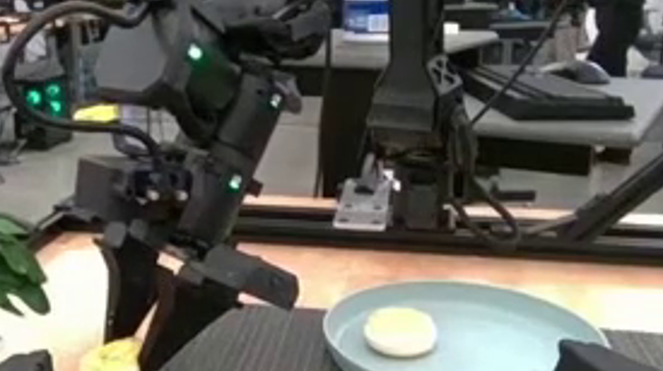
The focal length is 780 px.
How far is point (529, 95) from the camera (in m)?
1.116
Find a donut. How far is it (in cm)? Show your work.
Position in the image: (112, 367)
Edges: (79, 368), (137, 365)
Span in the image = sqrt((137 - 79)**2 + (368 - 365)**2) = 58 px
Actual span ~ 3.8 cm
Distance from the camera = focal length * actual span / span in the image = 780 * 3.8 / 58 = 51.1 cm
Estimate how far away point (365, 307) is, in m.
0.598
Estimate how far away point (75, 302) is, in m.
0.647
